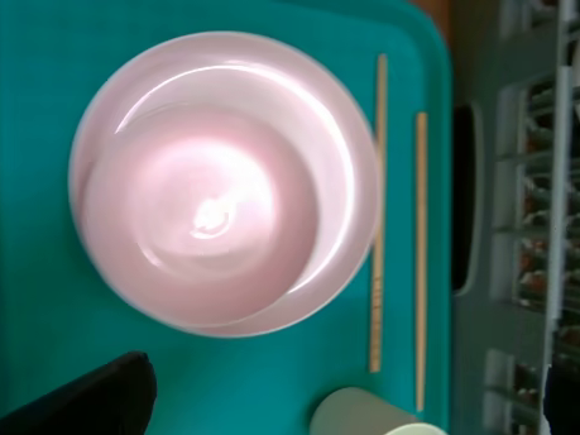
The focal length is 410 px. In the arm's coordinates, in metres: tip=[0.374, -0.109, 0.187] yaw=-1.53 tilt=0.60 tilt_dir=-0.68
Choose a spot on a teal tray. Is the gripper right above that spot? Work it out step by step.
Teal tray: at (48, 324)
Spot straight below the gripper: (228, 274)
Gap right in the image ~ -0.099 m
Gap up in the image ~ -0.024 m
Image right, in the arm's axes = (cos(yaw), sin(yaw)) = (cos(-1.53), sin(-1.53)) = (0.041, -0.999)
Image up, in the arm's axes = (-sin(yaw), cos(yaw)) = (0.999, 0.041)
Move = gap right * image right + gap up * image up = -0.099 * (0.041, -0.999) + (-0.024) * (0.999, 0.041) = (-0.028, 0.098) m
Target = tip + move = (0.374, -0.109) + (-0.028, 0.098) = (0.346, -0.011) m
Distance to move = sqrt((-0.028)**2 + 0.098**2) = 0.102 m
Lined up (within 0.02 m)? 0.102 >= 0.02, so no
